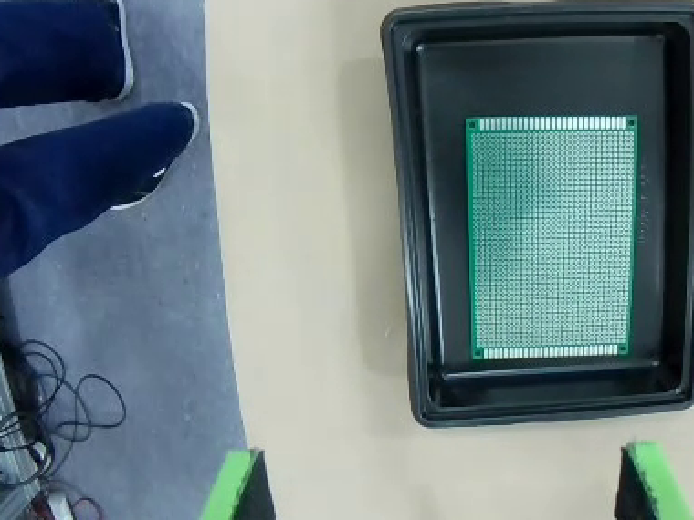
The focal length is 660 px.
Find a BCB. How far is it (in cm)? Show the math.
Position in the image: (554, 232)
Edges: (551, 118), (555, 357)
Size in pixels = sqrt((555 - 551)**2 + (357 - 118)**2) = 239 px
True size ~ 11.8 cm
Depth = focal length * true size / size in pixels = 660 * 11.8 / 239 = 32.6 cm
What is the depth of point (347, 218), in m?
0.31
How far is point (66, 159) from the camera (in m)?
0.78
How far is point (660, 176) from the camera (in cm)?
29.8
